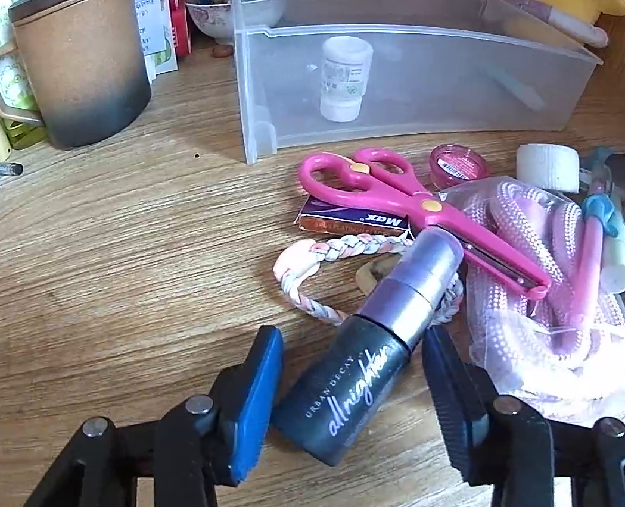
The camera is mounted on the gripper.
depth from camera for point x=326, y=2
Roughly 26.3 cm
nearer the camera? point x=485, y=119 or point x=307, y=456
Point x=307, y=456
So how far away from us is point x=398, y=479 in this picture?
Roughly 10.4 cm
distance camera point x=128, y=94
Roughly 21.0 cm
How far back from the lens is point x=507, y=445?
Roughly 6.0 cm
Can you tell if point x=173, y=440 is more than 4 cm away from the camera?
Yes
